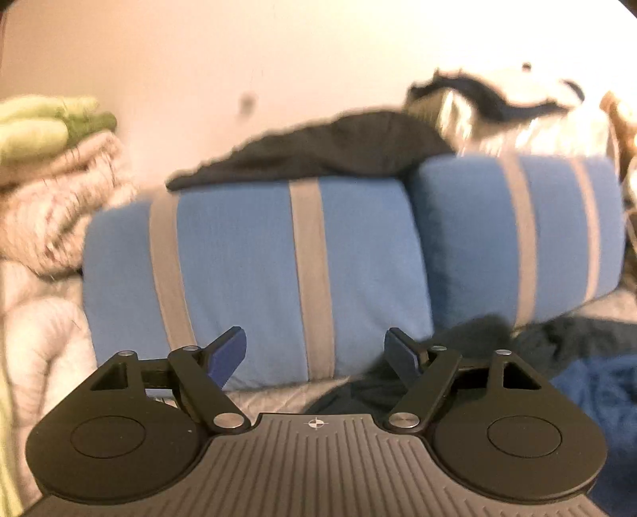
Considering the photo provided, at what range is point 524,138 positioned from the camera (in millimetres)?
500

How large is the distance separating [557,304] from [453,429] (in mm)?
617

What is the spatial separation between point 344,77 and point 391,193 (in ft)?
1.26

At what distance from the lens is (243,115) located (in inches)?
25.08

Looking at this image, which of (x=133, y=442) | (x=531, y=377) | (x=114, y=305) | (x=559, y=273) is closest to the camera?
(x=133, y=442)

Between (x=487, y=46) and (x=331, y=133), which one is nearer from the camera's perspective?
(x=331, y=133)

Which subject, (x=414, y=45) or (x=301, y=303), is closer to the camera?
(x=301, y=303)

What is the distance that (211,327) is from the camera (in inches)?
15.53

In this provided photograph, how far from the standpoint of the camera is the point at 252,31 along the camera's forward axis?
540mm

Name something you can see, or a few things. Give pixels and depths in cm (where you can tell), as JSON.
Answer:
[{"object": "blue cloth", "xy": [589, 393]}, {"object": "dark grey fleece garment", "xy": [482, 338], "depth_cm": 41.7}]

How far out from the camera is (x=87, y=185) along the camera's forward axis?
40.6cm

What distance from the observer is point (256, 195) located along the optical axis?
407 mm

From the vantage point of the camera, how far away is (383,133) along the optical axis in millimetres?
483

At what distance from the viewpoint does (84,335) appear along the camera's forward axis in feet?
1.11

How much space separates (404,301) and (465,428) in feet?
1.31

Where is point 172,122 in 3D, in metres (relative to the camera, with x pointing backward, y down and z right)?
(-0.622, -0.366, -0.370)

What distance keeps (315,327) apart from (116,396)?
36.8cm

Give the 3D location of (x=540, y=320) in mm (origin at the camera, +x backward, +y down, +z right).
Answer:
(-466, 110, 452)
